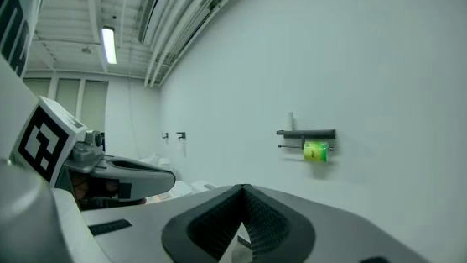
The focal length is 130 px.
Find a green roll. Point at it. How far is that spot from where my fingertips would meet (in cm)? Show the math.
Where the fingertips would meet: at (236, 177), depth ≈ 10.7 cm
Green roll: at (316, 150), depth ≈ 50.6 cm
Ahead = object depth - fingertip depth = 50.6 - 10.7 = 39.9 cm
Right of the fingertips ≈ 32.4 cm
Down from the fingertips ≈ 9.1 cm
Distance = √(ahead² + right² + down²) = √(39.9² + 32.4² + 9.1²) = 52.2 cm
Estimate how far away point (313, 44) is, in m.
0.595
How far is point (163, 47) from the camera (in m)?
1.916
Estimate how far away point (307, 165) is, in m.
0.626
